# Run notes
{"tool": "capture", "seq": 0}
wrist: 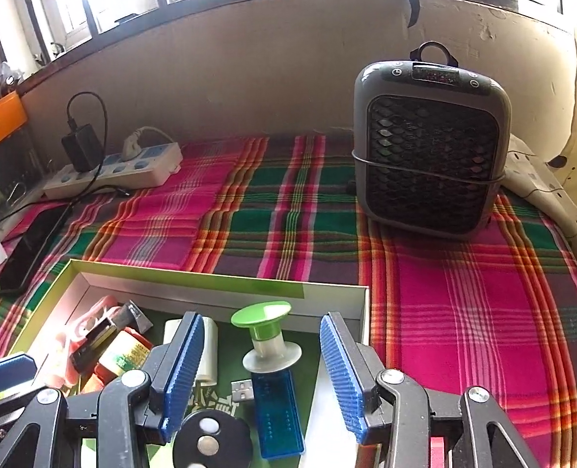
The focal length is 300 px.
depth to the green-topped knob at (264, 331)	151 mm.
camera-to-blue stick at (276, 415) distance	133 mm.
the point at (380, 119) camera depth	187 mm.
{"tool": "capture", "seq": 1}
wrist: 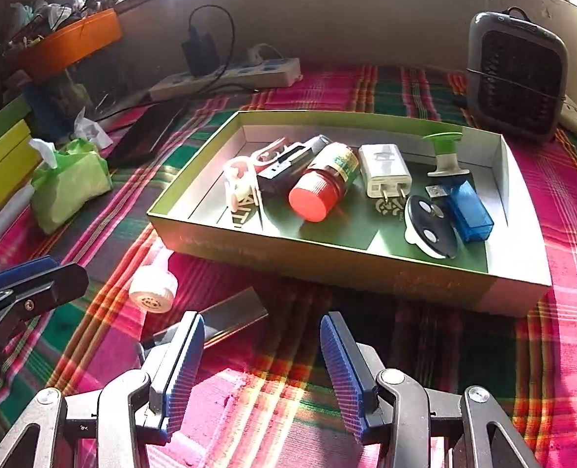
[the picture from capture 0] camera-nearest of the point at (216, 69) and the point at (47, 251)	The point at (47, 251).
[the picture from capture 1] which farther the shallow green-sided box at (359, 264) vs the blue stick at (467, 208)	The blue stick.
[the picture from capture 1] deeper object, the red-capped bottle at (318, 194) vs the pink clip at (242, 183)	The pink clip.
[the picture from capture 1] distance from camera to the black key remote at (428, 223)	164 mm.
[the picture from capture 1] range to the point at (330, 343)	106 mm.
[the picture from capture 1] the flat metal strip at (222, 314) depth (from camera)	155 mm.
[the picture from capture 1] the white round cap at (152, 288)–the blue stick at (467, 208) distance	199 mm.
